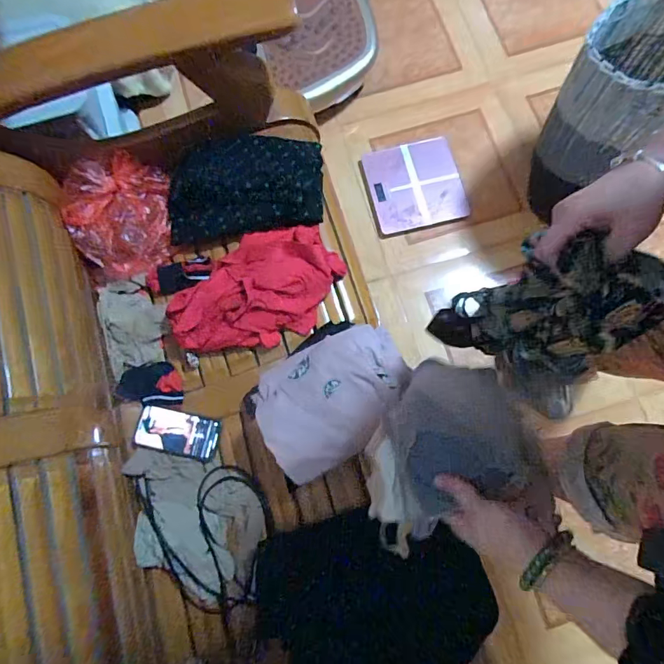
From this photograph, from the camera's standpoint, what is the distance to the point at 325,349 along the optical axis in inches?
27.83

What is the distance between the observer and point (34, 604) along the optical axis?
0.614 metres

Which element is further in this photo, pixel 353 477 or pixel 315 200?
pixel 315 200

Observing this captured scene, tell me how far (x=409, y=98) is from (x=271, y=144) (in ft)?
2.029

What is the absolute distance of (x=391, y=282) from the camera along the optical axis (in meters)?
1.120

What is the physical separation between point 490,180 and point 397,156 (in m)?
0.268

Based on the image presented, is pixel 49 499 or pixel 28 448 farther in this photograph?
pixel 49 499

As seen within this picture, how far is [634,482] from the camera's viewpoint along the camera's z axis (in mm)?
496

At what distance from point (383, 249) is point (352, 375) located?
55.6cm

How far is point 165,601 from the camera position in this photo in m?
0.689

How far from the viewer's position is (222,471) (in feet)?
2.552

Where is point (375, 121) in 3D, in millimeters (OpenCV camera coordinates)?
(126, -608, 1224)

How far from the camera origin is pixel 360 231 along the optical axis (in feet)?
3.773

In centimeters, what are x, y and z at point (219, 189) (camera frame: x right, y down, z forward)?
(-21.8, -27.7, 82.4)

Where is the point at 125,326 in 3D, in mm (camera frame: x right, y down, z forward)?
(-404, -11, 831)

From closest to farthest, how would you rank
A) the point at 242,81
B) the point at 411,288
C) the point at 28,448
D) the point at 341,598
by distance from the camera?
1. the point at 28,448
2. the point at 341,598
3. the point at 242,81
4. the point at 411,288

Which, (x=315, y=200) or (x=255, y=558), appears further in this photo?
(x=315, y=200)

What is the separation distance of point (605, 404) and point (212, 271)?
3.224ft

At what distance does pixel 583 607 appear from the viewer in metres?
0.338

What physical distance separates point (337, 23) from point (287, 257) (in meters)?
0.819

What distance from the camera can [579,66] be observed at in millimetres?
802

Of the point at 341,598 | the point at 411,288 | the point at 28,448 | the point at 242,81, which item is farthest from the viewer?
the point at 411,288

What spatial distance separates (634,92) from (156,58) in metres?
0.808
